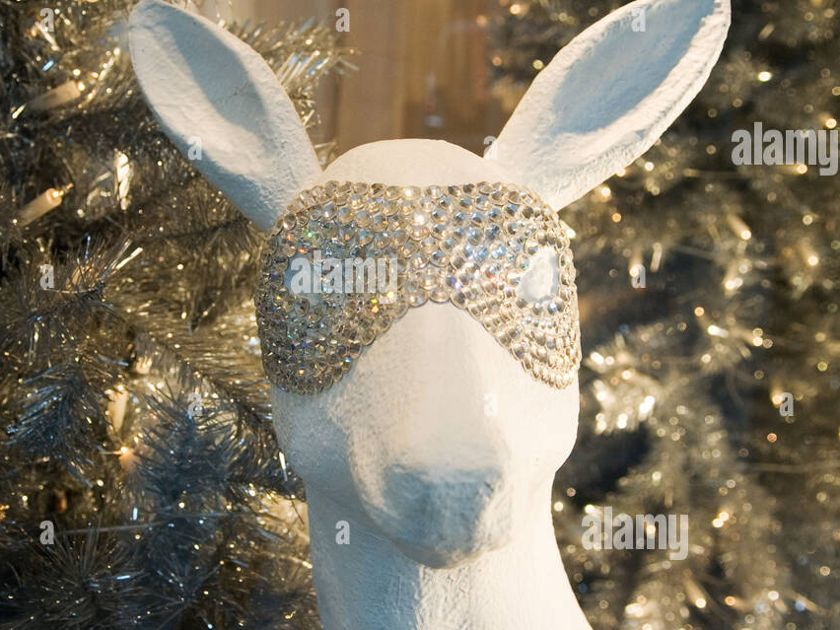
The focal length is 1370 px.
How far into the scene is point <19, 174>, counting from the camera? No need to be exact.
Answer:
~93 cm
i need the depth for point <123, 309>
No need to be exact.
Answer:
~90 cm
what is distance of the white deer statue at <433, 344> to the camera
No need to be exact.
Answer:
~69 cm
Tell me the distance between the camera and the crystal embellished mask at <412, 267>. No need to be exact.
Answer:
~71 cm
